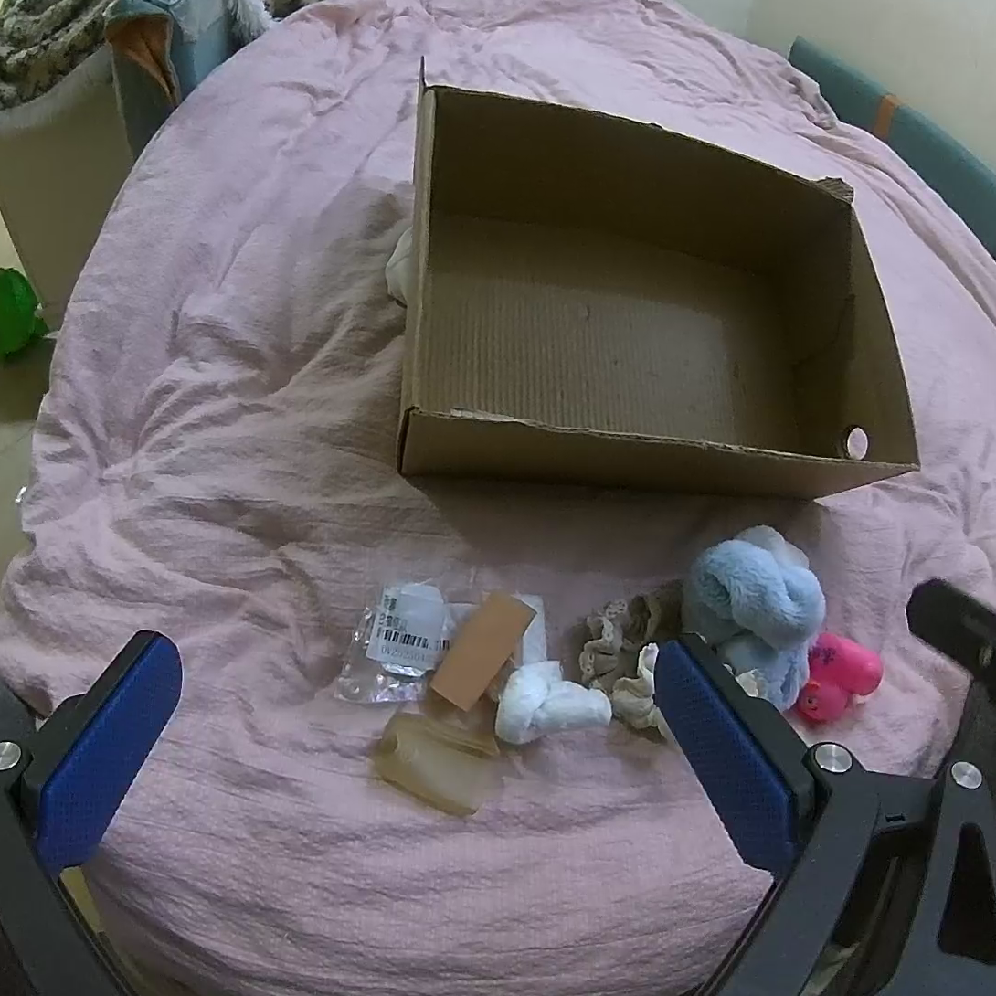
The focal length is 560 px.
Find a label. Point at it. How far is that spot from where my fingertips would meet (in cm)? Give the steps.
Where the fingertips would meet: pixel (417, 616), depth: about 13.1 cm
Label: pixel (407, 625), depth: about 22.5 cm
Forward = object depth - fingertip depth = 22.5 - 13.1 = 9.4 cm
Right of the fingertips: about -0.4 cm
Down from the fingertips: about 2.9 cm
Straight-line distance = sqrt(forward^2 + right^2 + down^2) = sqrt(9.4^2 + (-0.4)^2 + 2.9^2) = 9.8 cm
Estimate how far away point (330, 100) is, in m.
0.52
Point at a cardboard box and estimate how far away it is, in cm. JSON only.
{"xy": [636, 303], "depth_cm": 33.5}
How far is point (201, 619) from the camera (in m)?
0.24
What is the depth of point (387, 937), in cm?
15.4
